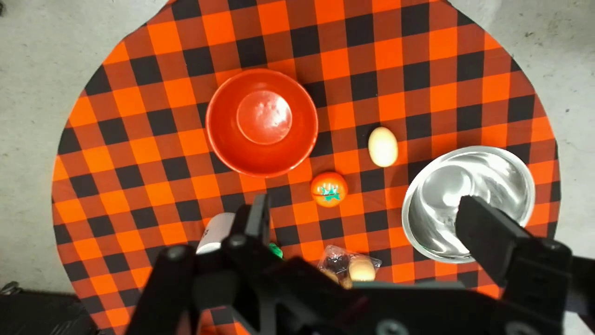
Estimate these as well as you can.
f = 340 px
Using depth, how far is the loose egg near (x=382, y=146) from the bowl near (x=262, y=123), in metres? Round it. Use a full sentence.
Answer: In the real scene, the loose egg near (x=382, y=146) and the bowl near (x=262, y=123) are separated by 0.19 m, point to point.
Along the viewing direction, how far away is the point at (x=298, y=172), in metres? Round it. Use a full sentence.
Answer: The picture puts the point at (x=298, y=172) at a depth of 0.58 m.
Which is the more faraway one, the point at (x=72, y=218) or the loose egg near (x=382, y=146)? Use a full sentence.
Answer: Between the point at (x=72, y=218) and the loose egg near (x=382, y=146), the greater distance from the camera belongs to the point at (x=72, y=218).
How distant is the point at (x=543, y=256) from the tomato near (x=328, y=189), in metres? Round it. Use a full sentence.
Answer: The actual distance between the tomato near (x=328, y=189) and the point at (x=543, y=256) is close to 0.44 m.
